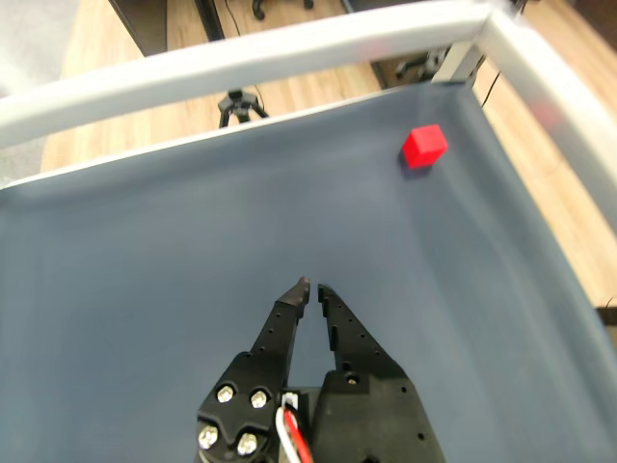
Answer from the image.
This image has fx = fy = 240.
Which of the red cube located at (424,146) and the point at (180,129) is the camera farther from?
point at (180,129)
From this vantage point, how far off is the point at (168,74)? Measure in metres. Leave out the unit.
0.231
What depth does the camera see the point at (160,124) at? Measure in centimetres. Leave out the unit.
108.7
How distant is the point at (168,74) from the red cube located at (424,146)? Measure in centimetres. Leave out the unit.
27.0
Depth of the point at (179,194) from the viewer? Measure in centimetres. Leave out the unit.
27.2
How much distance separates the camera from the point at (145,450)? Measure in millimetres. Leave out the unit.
203
